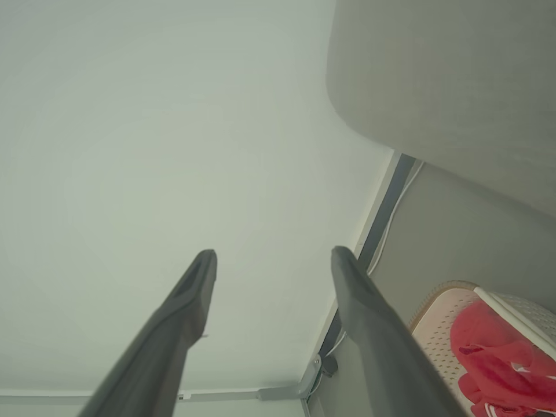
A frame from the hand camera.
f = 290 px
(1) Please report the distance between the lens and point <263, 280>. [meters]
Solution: roughly 0.780 m
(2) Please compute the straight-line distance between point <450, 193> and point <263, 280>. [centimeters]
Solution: roughly 49.3 cm
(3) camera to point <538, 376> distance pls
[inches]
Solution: roughly 12.1 in
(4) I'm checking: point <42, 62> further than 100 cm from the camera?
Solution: no
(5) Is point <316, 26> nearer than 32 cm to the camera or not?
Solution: no
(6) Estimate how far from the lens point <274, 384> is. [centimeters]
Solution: roughly 99.6 cm
